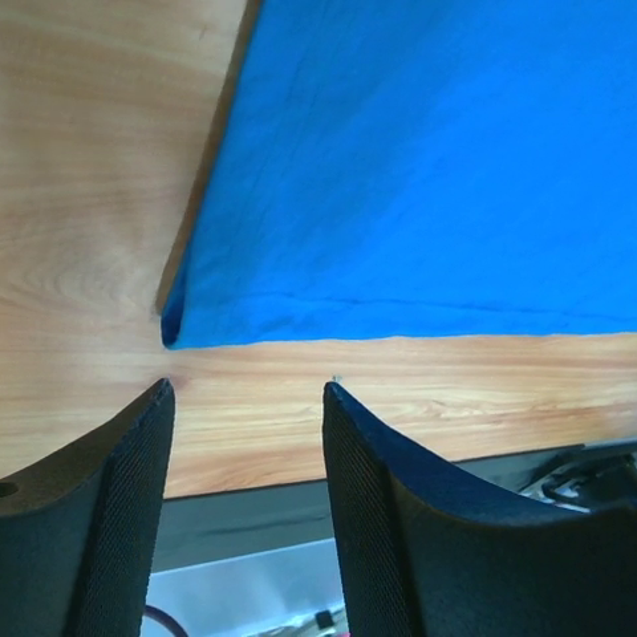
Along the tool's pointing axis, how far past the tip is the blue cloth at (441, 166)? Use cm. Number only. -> 5
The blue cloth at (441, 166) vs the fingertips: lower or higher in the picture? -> higher
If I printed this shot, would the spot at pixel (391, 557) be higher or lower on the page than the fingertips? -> lower
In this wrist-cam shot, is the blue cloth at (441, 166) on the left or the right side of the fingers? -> right
